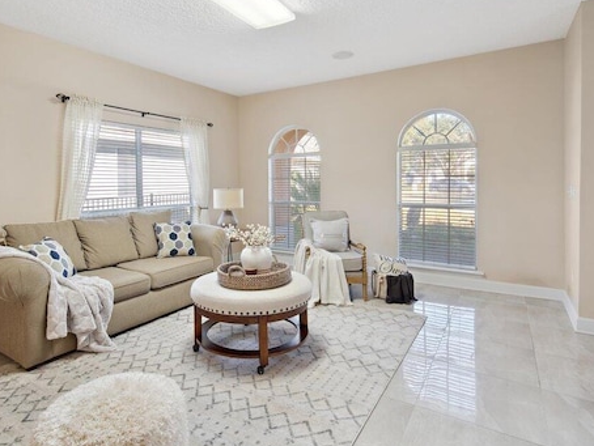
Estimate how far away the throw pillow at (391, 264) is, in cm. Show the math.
Opposite edges: (374, 263), (408, 269)
Actual span ≈ 38.2 cm
Apparent span = √((408 - 374)² + (269 - 263)²) = 35 px
Focal length ≈ 370 px
Depth = focal length × actual span / apparent span = 370 × 38.2 / 35 = 403.8 cm
